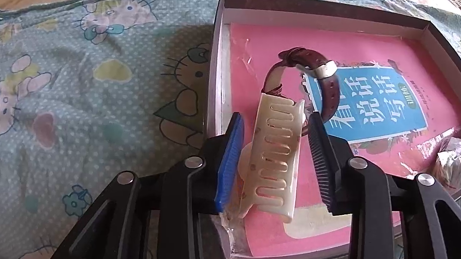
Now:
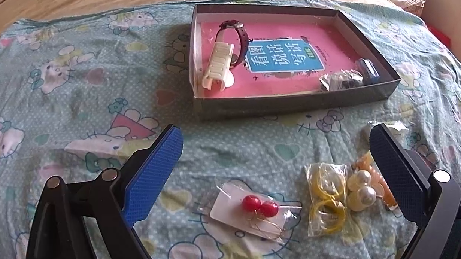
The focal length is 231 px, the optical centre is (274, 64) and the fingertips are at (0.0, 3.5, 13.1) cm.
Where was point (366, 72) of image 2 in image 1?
out of view
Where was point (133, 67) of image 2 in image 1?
[99, 123]
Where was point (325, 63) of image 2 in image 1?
[427, 115]
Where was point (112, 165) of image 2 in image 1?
out of view
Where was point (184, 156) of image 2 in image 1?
out of view
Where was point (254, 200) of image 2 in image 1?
out of view
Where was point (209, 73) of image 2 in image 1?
[257, 198]
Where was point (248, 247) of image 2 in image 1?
out of view
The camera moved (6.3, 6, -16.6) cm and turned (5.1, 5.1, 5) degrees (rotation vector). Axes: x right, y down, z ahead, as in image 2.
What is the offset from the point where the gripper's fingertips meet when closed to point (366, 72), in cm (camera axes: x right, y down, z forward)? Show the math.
Same point in image 1: out of view, so can't triangulate
Estimated depth ≈ 32.8 cm
Right of the camera ≈ 13.8 cm
Down from the camera ≈ 1.2 cm
Offset = (right, down, depth) - fingertips = (13.8, 1.2, 32.8) - (0.0, 3.5, 13.1) = (13.8, -2.3, 19.7) cm
Is that point where the fingertips would close? no
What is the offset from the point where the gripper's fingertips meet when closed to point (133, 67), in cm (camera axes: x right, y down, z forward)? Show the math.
Same point in image 1: (99, 123)
Lens distortion: too large to triangulate
Estimated depth ≈ 27.8 cm
Right of the camera ≈ -19.5 cm
Down from the camera ≈ 0.5 cm
Offset = (right, down, depth) - fingertips = (-19.5, 0.5, 27.8) - (0.0, 3.5, 13.1) = (-19.5, -3.0, 14.7) cm
Is that point where the fingertips would close? no
